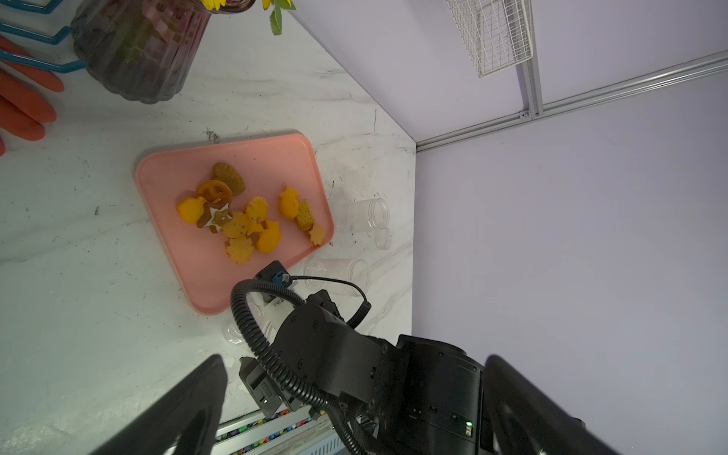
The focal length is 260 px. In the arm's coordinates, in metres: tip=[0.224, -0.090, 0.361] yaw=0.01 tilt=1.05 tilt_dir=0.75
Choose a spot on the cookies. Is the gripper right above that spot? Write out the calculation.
Cookies: pixel (236, 226)
Where the gripper would land: (130, 301)
Error right in the image: about 0.112 m
Error up in the image: about 0.096 m
Image right, in the arm's axes = (cos(yaw), sin(yaw)) = (cos(0.01), sin(0.01)) = (1.000, 0.010)
Image up, in the arm's axes = (-sin(yaw), cos(yaw)) = (-0.010, 1.000)
Move = error right * image right + error up * image up = 0.112 * (1.000, 0.010) + 0.096 * (-0.010, 1.000) = (0.111, 0.097) m
New position = tip + move = (0.224, -0.090) + (0.111, 0.097) = (0.335, 0.007) m
Length of the move = sqrt(0.111^2 + 0.097^2) = 0.147 m
Lined up (within 0.02 m)? 0.147 >= 0.02, so no
